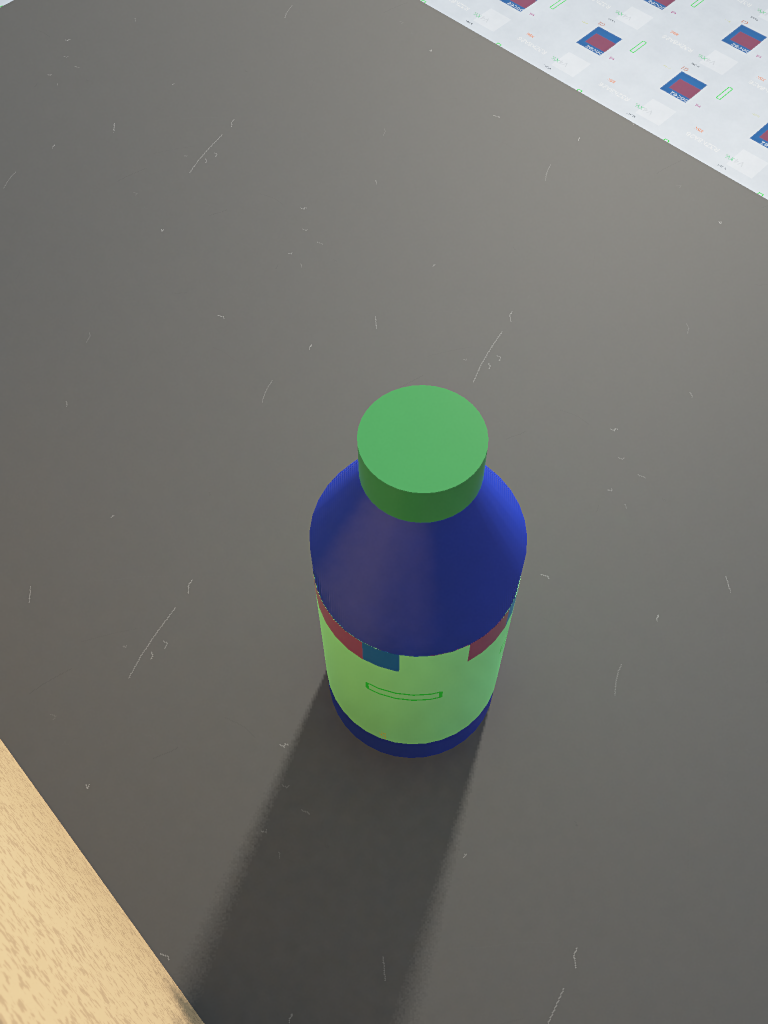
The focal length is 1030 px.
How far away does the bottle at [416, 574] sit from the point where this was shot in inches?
9.8 in

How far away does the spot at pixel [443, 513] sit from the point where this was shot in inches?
9.3 in

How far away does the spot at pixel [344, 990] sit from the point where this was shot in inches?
12.2 in

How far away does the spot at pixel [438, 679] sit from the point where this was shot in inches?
11.3 in

